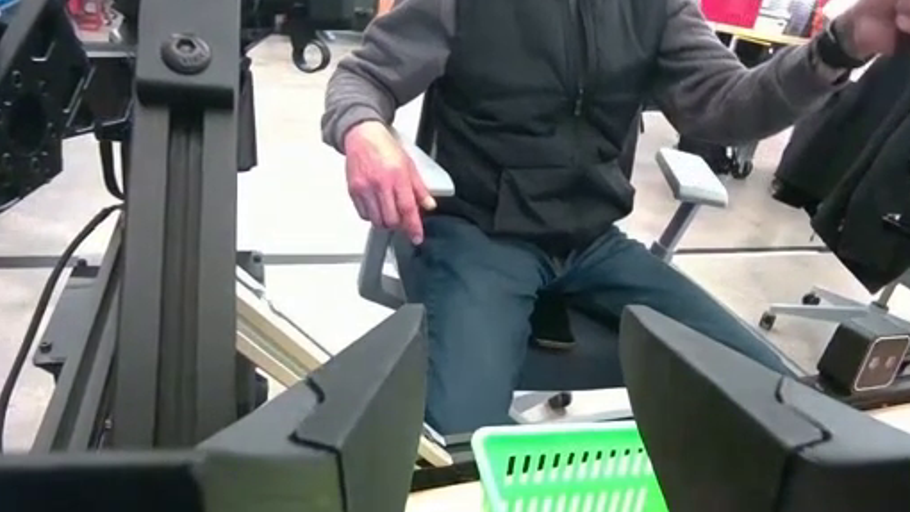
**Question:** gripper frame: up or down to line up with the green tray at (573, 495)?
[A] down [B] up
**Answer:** A

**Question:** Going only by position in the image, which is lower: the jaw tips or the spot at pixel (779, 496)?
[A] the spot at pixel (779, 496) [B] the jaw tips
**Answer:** A

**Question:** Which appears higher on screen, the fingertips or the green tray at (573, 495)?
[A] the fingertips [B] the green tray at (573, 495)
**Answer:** A

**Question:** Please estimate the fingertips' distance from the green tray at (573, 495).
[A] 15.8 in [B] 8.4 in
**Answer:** B

